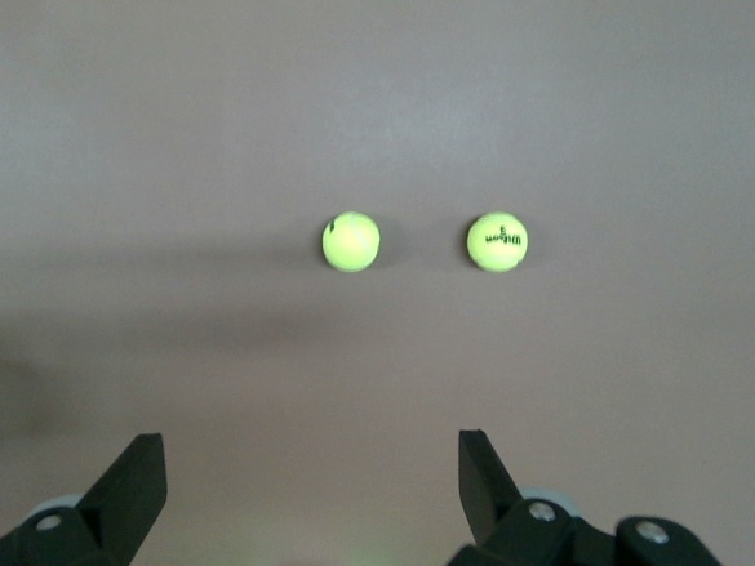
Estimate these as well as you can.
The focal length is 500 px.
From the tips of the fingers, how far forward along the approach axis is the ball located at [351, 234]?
40.2 centimeters
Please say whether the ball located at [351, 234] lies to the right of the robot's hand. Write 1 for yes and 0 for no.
1
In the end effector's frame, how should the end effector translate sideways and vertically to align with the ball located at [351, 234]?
right by 2.2 centimeters, then up by 4.1 centimeters
